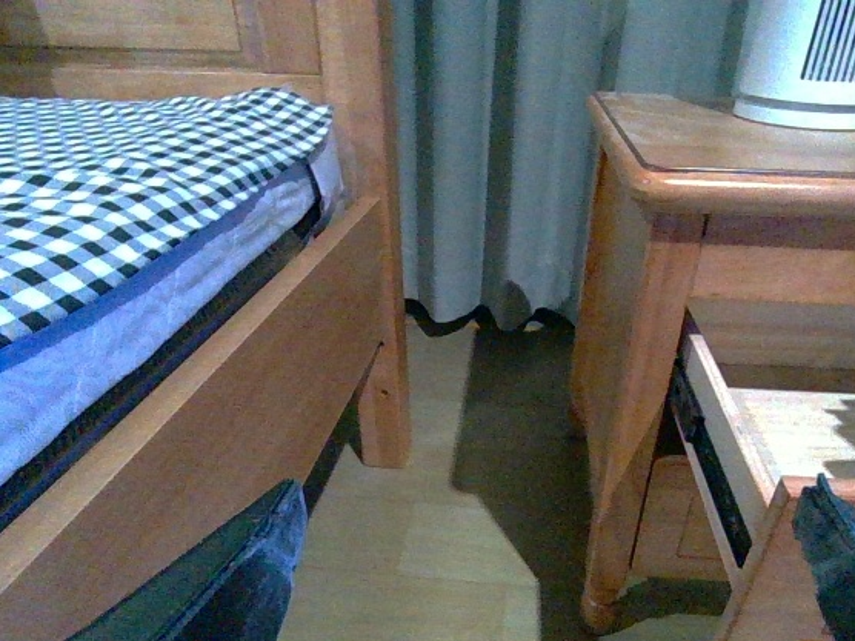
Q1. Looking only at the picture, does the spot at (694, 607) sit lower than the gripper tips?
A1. yes

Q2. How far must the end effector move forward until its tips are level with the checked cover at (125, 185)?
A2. approx. 25.9 cm

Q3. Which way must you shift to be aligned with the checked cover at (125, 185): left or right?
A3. left

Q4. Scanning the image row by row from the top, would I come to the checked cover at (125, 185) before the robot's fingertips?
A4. yes

